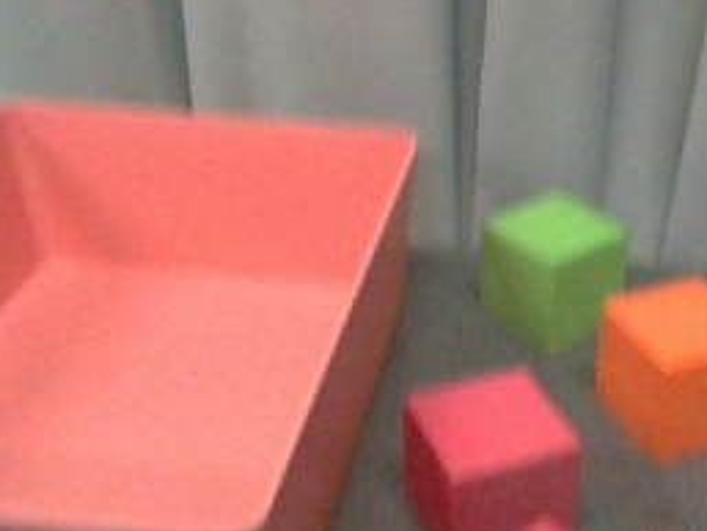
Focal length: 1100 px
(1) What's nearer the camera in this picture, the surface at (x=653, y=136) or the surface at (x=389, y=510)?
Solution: the surface at (x=389, y=510)
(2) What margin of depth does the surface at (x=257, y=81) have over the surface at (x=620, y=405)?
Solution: 16.9 centimetres
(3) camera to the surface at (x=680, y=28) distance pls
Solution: 64.0 centimetres
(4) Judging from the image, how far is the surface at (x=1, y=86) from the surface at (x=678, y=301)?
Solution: 45.3 centimetres
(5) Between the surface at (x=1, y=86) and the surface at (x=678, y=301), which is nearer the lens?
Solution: the surface at (x=678, y=301)
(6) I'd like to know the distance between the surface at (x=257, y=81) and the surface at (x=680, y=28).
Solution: 26.0 centimetres
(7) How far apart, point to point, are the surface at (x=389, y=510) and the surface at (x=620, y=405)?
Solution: 13.1 centimetres
